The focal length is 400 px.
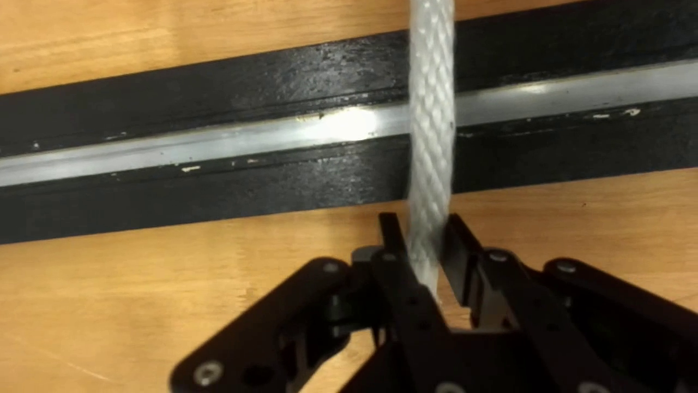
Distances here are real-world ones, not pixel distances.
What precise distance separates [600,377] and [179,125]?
167mm

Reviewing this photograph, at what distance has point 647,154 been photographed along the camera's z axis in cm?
15.4

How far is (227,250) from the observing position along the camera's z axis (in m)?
0.24

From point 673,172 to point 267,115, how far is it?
8.03 inches

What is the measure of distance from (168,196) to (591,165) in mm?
176

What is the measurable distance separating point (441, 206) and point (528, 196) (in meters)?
0.08

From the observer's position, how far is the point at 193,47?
22.3cm

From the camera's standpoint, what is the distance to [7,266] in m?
0.26

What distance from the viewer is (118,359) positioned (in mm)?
256

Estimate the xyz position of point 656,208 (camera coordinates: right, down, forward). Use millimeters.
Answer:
(159, 5, 207)

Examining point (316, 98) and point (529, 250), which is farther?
point (529, 250)

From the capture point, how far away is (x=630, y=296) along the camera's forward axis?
0.11 metres

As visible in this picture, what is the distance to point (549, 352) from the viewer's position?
7.9 centimetres

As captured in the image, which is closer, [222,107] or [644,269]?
[222,107]

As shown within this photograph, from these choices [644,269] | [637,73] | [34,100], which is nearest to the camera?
[637,73]

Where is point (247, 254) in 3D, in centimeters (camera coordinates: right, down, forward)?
(-6.1, 3.3, 23.6)

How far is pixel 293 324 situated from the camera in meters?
0.10

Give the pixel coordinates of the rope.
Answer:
(431, 108)
